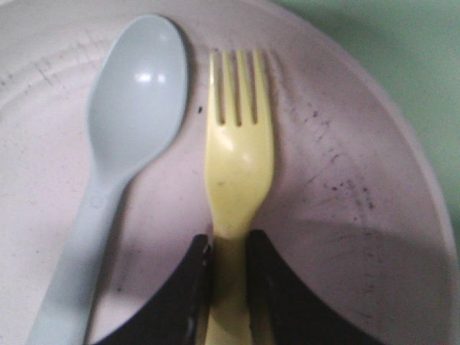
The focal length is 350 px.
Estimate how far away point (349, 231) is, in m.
0.125
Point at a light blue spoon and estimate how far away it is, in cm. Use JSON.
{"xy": [136, 108], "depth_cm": 12.3}
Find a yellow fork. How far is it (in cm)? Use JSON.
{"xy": [238, 169], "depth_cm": 11.6}
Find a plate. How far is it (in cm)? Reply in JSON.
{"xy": [353, 213], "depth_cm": 12.5}
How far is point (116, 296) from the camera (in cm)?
13.0
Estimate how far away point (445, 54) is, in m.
0.131
